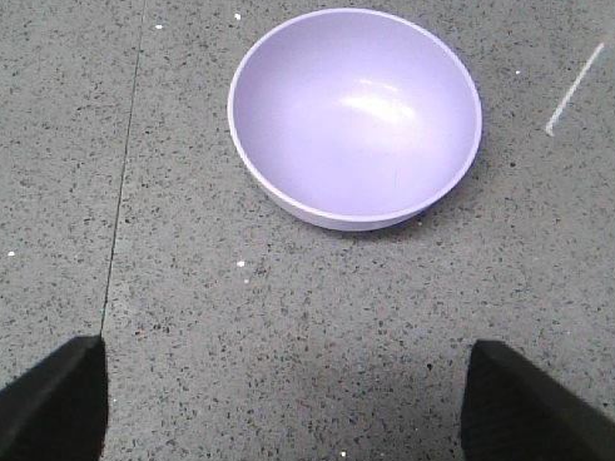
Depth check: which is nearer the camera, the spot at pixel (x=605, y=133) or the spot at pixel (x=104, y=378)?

The spot at pixel (x=104, y=378) is closer.

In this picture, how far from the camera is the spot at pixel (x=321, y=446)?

311 mm, roughly.

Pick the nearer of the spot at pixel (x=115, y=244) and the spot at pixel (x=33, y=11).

The spot at pixel (x=115, y=244) sits closer.

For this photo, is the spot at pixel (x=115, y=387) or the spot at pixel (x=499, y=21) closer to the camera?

The closer one is the spot at pixel (x=115, y=387).

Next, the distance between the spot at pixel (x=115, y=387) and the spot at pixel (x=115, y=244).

Around 80 mm, point to point.

